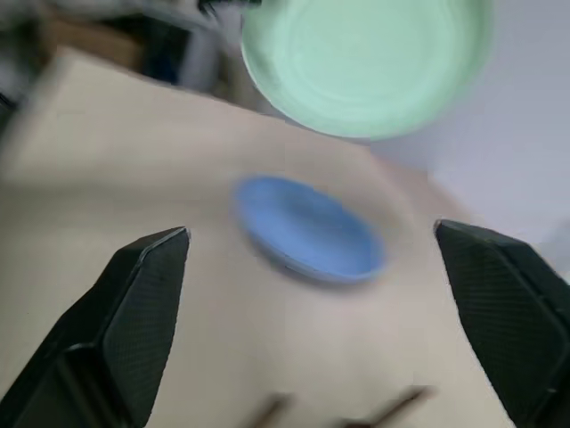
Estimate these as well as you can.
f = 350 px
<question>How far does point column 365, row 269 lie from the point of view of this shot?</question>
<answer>I'd say 15.8 inches.</answer>
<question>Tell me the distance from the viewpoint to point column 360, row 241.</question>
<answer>That's 17.5 inches.</answer>
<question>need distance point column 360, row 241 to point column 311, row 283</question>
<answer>It's about 4.5 inches.</answer>
